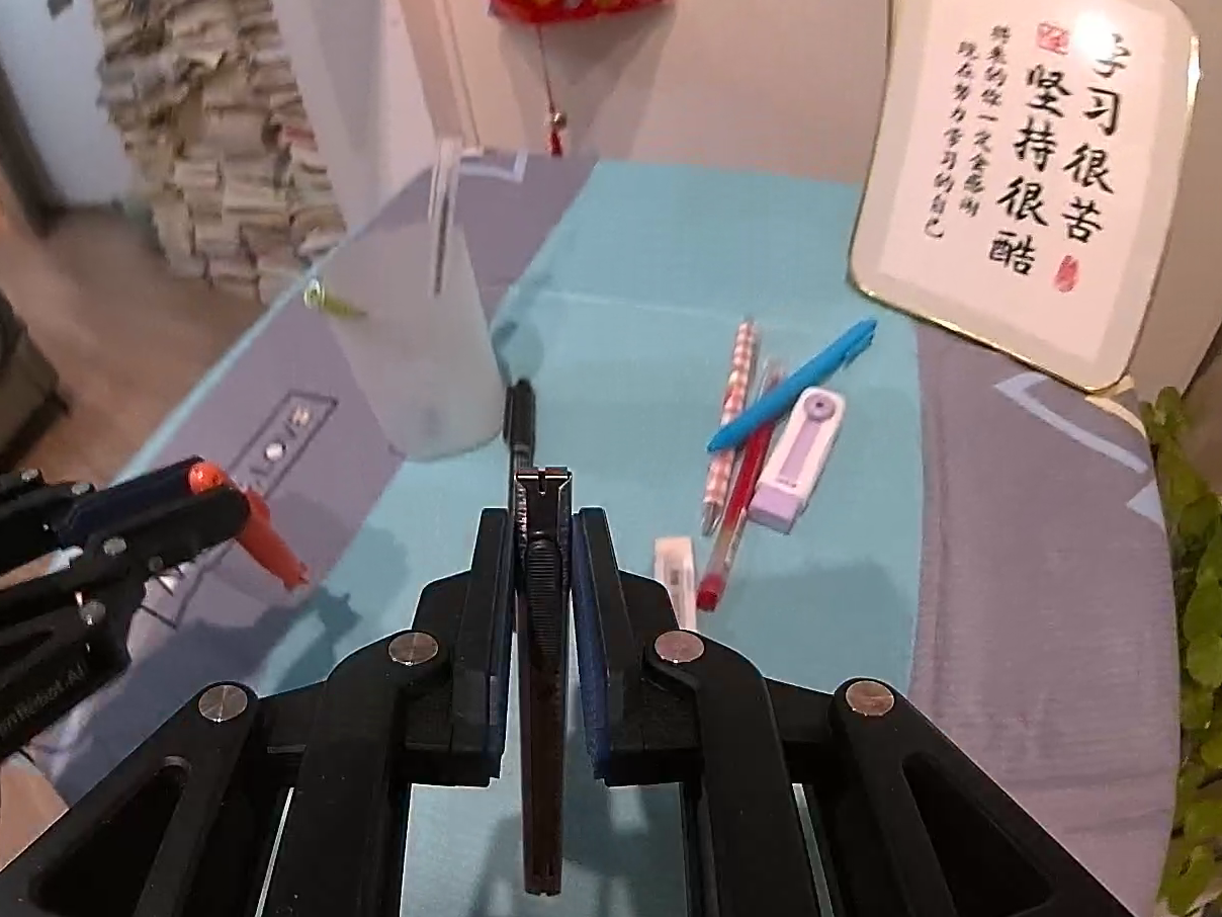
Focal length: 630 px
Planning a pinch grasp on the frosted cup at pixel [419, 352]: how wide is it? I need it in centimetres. 6.4cm.
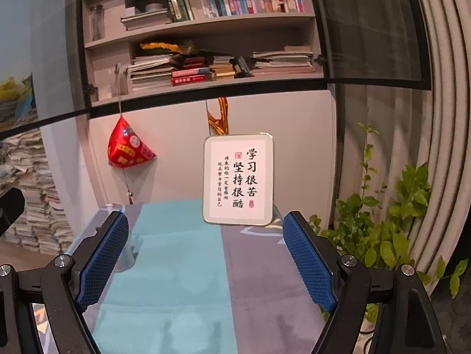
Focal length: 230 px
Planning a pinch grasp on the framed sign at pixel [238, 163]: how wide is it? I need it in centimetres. 18.6cm.
